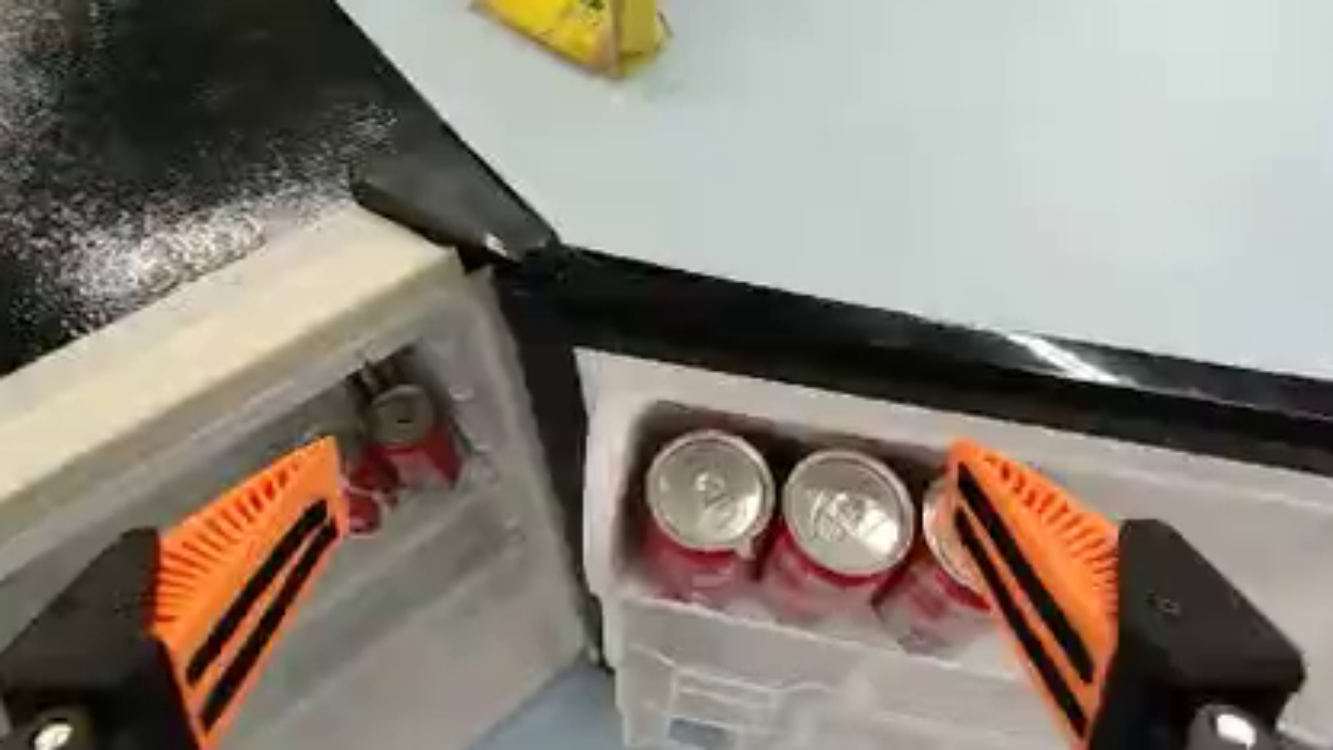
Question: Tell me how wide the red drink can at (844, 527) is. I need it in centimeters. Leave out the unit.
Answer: 4.9

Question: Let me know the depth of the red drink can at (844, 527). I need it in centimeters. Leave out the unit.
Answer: 31.3

